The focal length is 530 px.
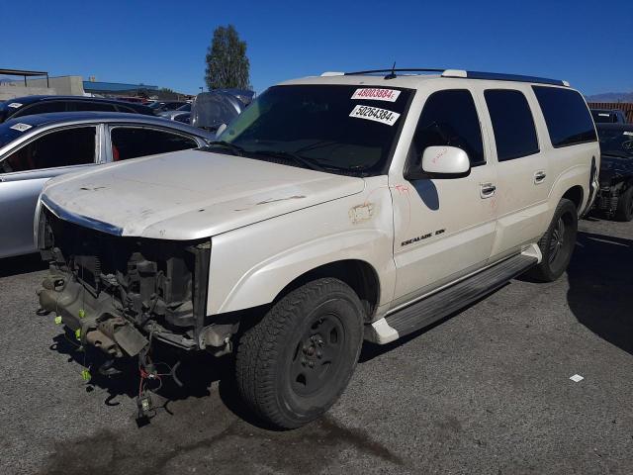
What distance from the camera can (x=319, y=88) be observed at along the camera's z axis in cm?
390

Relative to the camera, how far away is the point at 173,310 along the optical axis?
250cm

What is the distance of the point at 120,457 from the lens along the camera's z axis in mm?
2723

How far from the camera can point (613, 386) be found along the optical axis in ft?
11.8

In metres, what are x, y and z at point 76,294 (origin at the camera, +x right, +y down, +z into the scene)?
(-1.38, 0.33, 3.07)

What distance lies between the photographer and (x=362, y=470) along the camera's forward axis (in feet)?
8.84

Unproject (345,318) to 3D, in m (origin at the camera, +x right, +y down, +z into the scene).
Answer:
(0.17, 0.46, 3.04)

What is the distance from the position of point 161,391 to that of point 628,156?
8619mm

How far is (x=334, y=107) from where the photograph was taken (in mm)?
3672

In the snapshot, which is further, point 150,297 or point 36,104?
point 36,104

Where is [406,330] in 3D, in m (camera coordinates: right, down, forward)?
(0.56, 0.58, 3.37)

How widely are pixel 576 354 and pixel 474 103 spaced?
2039 millimetres

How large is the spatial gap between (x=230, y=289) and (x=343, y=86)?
1.97 metres

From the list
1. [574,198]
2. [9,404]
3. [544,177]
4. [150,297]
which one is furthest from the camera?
[574,198]

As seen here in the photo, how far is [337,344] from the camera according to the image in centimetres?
311

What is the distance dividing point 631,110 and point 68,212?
1358 inches

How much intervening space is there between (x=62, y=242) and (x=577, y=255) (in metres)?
6.02

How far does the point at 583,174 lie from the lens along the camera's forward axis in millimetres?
5418

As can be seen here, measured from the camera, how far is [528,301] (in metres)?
5.11

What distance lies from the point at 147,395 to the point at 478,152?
2733 mm

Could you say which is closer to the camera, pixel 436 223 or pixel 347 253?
pixel 347 253

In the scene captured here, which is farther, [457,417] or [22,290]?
[22,290]

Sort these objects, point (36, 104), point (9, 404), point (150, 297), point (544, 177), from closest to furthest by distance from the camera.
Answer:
point (150, 297) → point (9, 404) → point (544, 177) → point (36, 104)
